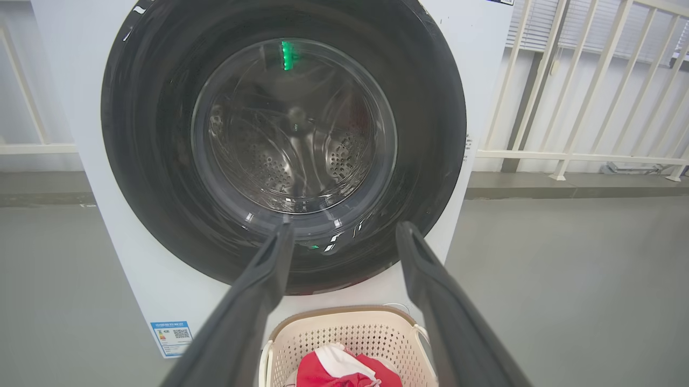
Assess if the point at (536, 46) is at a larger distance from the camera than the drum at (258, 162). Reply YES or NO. YES
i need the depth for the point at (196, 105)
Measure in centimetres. around 36.1 centimetres
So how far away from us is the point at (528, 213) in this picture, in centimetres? around 142.9 centimetres
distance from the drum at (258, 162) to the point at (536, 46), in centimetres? around 173.5 centimetres
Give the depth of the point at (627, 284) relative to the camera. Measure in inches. around 36.6 inches
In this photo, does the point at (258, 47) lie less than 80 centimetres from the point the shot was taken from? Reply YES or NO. YES
